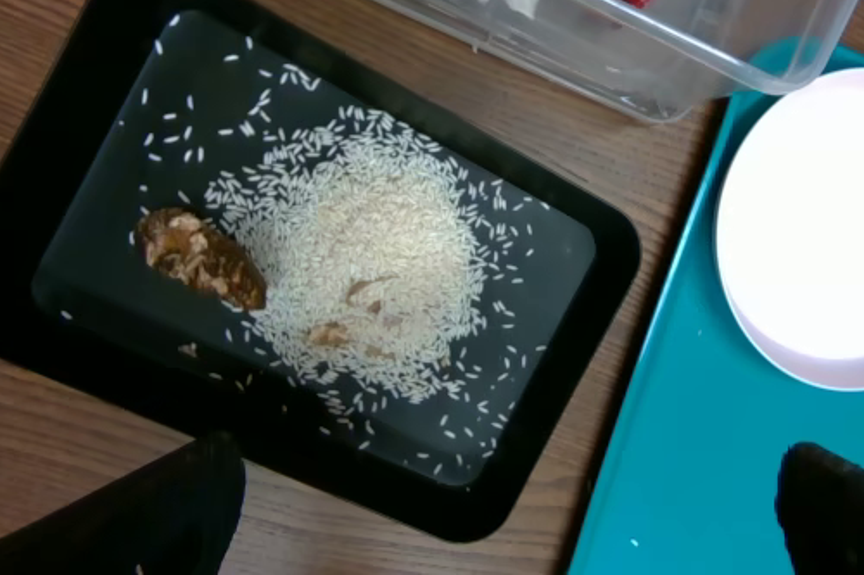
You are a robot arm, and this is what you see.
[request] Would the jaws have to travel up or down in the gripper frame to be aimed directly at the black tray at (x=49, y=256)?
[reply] down
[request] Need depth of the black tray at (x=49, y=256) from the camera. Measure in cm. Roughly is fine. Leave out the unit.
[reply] 27
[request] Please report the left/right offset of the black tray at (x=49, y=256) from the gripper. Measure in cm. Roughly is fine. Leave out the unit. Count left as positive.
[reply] 22
